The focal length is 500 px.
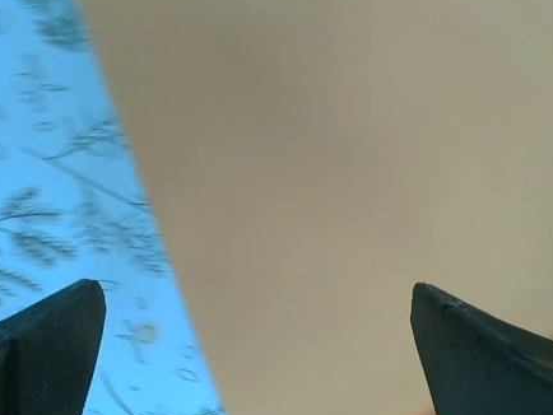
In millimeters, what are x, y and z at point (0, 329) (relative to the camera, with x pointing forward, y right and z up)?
(100, -58, -26)

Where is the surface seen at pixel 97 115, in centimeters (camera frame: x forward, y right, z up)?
(20.6, -7.5, 3.9)

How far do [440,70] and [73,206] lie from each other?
198mm

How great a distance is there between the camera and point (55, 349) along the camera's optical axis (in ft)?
0.363

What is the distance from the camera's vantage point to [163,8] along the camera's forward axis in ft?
0.702

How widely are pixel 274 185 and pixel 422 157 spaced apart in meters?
0.087

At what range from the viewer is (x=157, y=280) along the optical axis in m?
0.221

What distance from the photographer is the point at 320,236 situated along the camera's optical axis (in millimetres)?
251

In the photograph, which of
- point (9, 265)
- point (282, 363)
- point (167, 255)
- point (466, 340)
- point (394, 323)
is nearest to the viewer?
point (466, 340)

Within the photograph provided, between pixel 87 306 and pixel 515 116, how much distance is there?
261mm

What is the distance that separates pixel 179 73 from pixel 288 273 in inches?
4.20

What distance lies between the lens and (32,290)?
20.0 centimetres

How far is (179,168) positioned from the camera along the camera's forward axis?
0.221 metres

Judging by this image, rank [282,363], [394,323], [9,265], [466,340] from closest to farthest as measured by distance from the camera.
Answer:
[466,340] < [9,265] < [282,363] < [394,323]

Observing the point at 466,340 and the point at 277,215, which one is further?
the point at 277,215

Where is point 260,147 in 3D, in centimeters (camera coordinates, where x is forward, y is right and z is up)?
(23.6, -0.8, 2.8)

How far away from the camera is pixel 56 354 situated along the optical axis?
11.1 cm

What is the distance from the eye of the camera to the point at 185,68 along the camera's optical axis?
21.9 centimetres

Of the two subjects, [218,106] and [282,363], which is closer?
[218,106]

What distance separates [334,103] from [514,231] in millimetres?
140

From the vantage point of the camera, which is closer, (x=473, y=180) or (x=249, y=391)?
(x=249, y=391)

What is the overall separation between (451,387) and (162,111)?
0.522 ft

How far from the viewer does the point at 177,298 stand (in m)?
0.225
